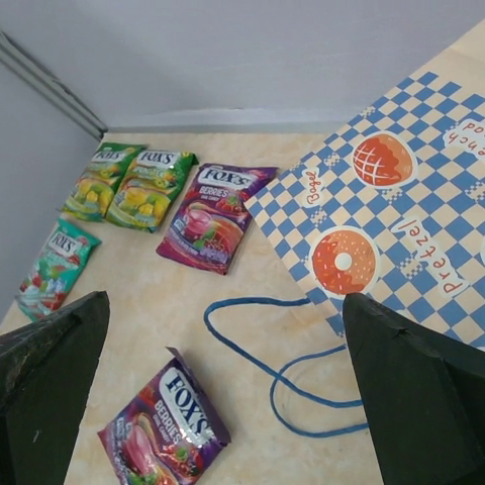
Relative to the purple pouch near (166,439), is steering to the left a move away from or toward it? toward
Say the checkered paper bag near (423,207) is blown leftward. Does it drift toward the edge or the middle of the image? the middle
